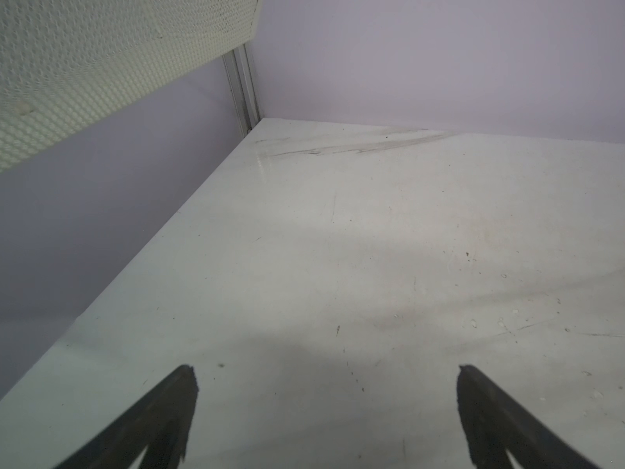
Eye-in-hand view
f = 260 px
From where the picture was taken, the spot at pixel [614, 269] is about 19.5 centimeters away.
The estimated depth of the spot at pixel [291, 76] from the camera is 42.7 centimeters.
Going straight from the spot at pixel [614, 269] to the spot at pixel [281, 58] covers 46.0 centimeters.
